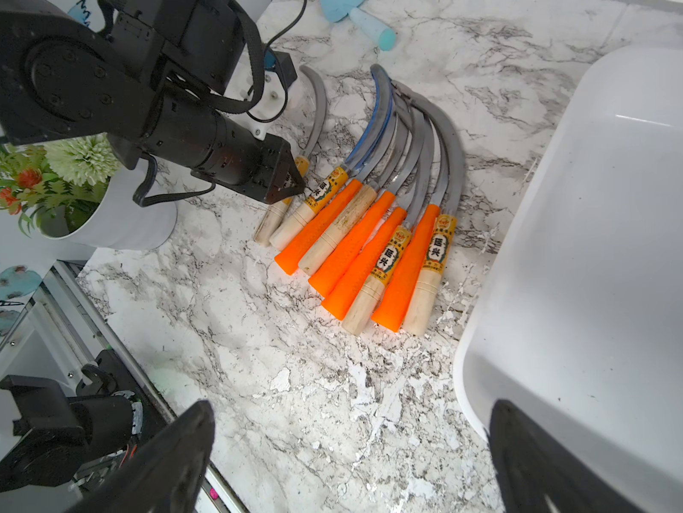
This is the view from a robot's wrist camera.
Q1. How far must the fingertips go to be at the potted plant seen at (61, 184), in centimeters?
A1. 40.6cm

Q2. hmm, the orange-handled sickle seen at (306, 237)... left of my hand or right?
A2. Left

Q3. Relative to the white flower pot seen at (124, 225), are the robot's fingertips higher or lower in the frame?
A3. Lower

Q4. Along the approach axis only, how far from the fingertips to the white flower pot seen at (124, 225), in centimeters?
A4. 28.1cm

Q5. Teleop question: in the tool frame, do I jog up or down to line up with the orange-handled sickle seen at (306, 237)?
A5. Down

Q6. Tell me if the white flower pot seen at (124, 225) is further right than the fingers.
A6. No

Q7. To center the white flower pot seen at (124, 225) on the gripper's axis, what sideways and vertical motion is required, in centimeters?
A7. 28.5cm to the left and 4.6cm down

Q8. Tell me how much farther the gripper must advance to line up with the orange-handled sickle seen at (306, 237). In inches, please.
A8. 10.5in

